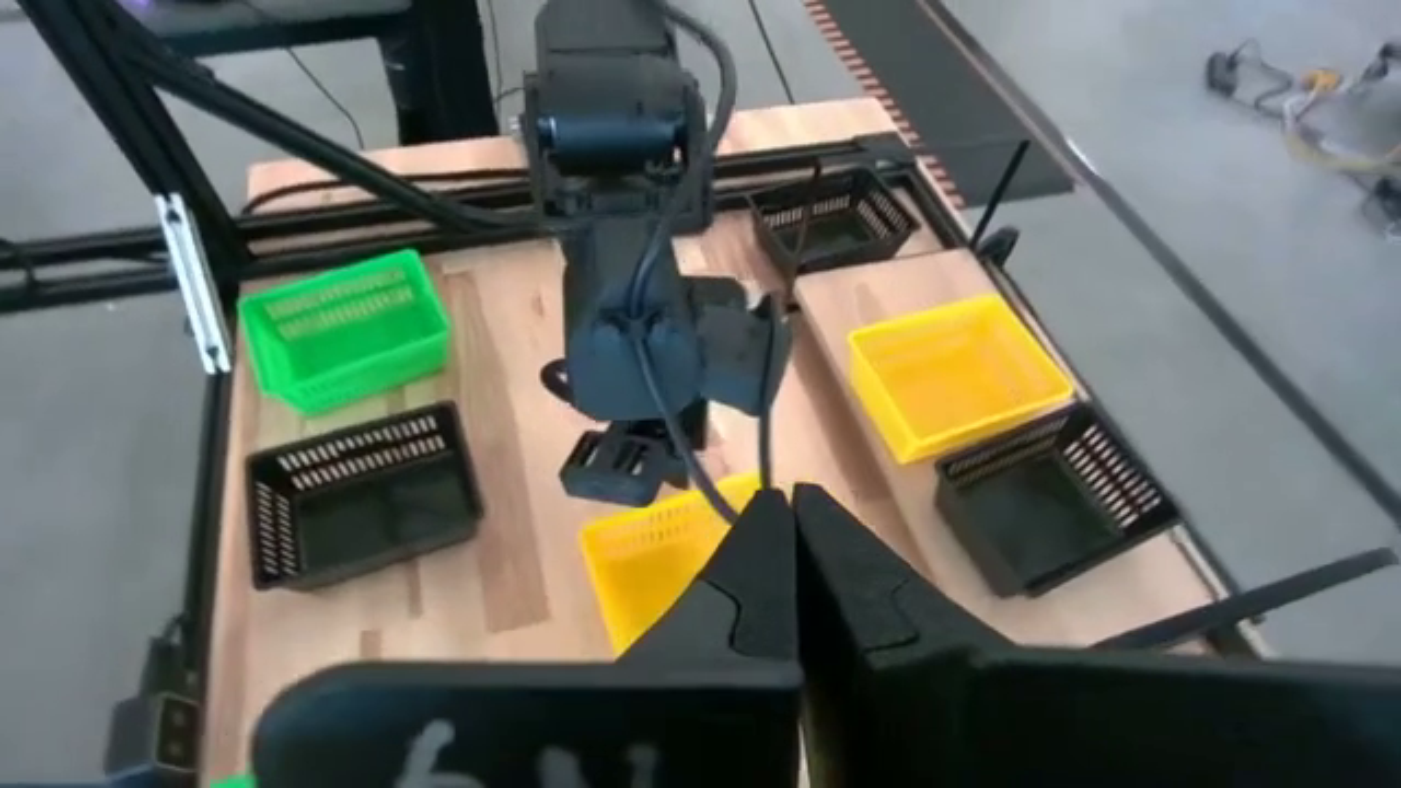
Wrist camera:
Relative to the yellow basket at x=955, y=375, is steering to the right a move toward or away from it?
Toward
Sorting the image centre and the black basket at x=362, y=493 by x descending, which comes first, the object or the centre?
The centre
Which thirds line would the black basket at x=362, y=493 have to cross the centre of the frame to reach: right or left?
Right
